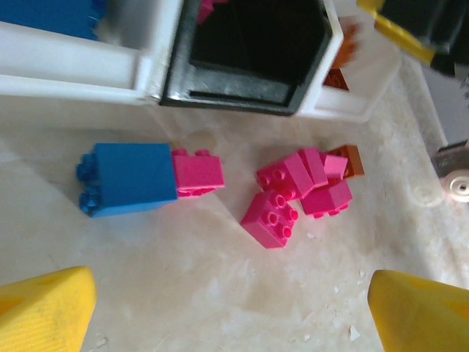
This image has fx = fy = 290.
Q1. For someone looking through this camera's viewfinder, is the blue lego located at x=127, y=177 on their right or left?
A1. Left.

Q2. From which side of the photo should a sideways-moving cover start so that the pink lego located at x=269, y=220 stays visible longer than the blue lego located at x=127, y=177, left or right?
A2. Left.

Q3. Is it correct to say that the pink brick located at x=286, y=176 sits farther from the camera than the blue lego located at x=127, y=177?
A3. Yes.

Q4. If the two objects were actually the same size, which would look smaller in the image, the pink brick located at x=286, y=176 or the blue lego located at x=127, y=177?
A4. The pink brick.

